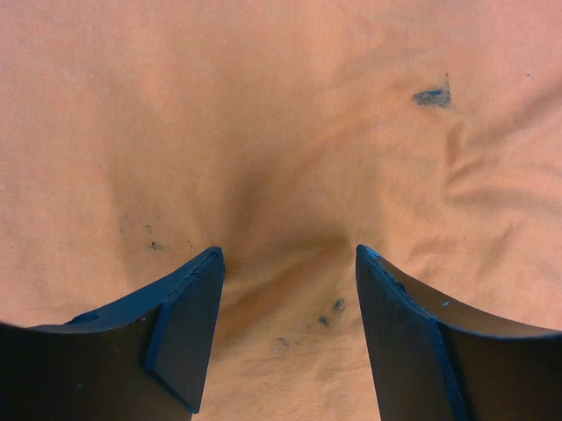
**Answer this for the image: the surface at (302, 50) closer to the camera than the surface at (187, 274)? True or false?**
false

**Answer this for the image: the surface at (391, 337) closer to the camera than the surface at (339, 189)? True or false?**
true

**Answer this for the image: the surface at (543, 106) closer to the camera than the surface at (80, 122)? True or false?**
false

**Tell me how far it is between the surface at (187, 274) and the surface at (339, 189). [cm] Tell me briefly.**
It comes to 7.7 centimetres.

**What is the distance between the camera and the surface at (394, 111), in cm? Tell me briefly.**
Roughly 15.5 centimetres.

